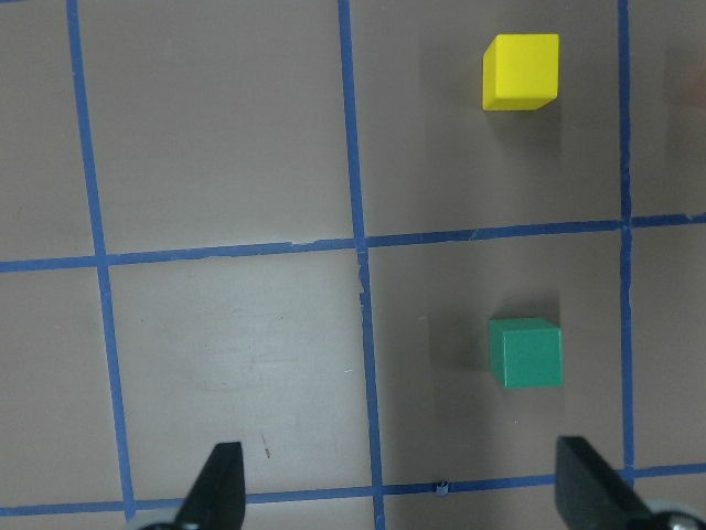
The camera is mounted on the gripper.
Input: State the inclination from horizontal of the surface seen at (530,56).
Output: 1 deg
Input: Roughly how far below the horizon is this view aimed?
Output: 84 deg
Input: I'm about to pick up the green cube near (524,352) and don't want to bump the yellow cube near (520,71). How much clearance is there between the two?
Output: 17.9 cm
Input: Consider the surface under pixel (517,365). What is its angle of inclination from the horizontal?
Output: 1 deg
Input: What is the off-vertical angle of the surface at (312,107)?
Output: 90 deg
